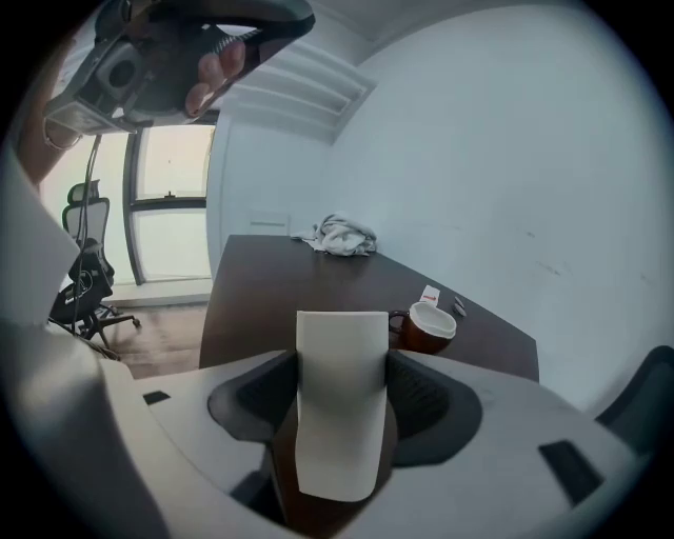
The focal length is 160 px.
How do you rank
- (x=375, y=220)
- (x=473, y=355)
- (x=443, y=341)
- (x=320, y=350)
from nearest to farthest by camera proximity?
(x=320, y=350) → (x=443, y=341) → (x=473, y=355) → (x=375, y=220)

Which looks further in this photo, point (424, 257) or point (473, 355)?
point (424, 257)

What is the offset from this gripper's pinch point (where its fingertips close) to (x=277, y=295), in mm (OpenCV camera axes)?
(-141, 2, 269)

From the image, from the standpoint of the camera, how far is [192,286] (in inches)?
55.77

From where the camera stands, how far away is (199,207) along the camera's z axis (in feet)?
4.222

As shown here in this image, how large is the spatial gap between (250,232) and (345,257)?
3.663 feet

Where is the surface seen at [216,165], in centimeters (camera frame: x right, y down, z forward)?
(-104.3, -92.0, 102.6)

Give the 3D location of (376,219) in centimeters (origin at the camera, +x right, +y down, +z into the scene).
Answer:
(25.6, -35.4, 101.6)

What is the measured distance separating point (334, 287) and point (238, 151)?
1538 millimetres

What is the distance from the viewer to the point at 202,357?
0.177 metres

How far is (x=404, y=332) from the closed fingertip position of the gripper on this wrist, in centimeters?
24.3

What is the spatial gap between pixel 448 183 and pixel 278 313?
0.863 metres

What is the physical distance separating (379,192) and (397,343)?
971mm

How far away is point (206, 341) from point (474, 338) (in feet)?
1.981

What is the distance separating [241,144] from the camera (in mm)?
1064

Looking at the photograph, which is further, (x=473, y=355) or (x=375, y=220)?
(x=375, y=220)

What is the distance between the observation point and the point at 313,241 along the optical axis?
92.8 centimetres

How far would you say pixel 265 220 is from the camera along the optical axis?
1438 millimetres

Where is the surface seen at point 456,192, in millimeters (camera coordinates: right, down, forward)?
(534, -364, 580)

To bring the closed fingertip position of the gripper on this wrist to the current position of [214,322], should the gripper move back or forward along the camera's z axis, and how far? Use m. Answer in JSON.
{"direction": "forward", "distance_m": 0.138}

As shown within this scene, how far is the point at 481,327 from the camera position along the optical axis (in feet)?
1.270

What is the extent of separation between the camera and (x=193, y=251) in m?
1.400

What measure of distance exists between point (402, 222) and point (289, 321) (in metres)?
0.813

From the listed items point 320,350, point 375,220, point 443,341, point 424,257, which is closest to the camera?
point 320,350

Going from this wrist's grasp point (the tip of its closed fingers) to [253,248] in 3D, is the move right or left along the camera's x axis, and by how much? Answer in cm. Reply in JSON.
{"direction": "left", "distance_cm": 36.7}

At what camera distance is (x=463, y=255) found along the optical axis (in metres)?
0.585

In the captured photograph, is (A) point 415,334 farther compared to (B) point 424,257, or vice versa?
(B) point 424,257
